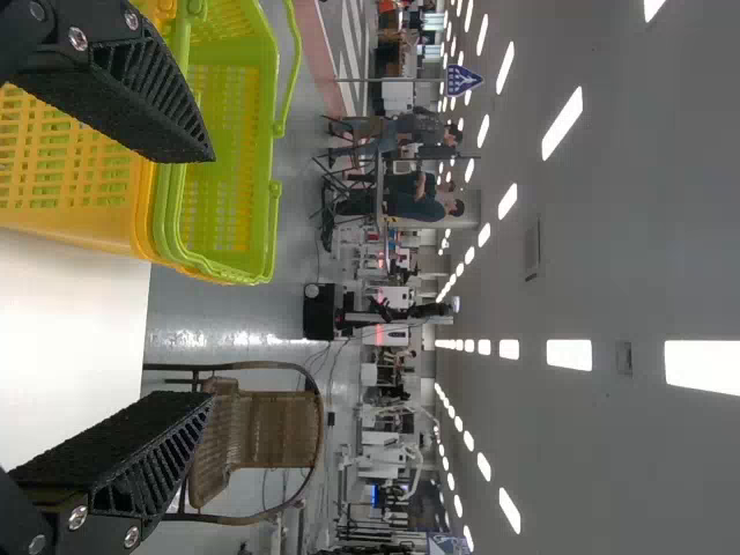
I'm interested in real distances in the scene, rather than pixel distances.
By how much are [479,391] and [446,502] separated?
2258mm

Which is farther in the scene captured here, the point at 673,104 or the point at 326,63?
the point at 326,63

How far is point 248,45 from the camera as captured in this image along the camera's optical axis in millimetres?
620

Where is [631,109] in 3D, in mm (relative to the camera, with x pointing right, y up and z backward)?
(1926, 1246, -3389)

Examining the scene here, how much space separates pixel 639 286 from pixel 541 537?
3428 millimetres

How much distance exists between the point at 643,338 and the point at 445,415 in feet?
19.16

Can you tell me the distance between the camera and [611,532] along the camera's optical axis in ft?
11.51

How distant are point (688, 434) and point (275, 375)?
2.86 meters

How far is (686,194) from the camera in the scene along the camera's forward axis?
2.71 m

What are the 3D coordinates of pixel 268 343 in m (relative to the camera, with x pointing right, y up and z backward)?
(-0.824, -0.538, -3.537)

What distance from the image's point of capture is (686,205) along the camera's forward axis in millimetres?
2711

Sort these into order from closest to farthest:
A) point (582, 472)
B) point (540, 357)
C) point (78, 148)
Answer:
point (78, 148) → point (582, 472) → point (540, 357)

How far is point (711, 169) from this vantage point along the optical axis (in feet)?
8.20

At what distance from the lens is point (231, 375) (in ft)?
9.16

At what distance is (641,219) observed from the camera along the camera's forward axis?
3.21m

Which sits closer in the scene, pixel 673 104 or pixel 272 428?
pixel 272 428

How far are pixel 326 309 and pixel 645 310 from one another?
278.0 cm

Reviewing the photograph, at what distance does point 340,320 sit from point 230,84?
4.25 metres

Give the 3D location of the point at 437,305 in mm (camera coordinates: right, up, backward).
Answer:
(644, -320, -4711)

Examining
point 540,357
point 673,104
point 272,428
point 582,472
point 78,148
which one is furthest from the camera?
point 540,357

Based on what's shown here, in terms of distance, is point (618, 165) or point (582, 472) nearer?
point (618, 165)

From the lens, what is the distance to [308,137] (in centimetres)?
480.4

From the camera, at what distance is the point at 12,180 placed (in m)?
0.41
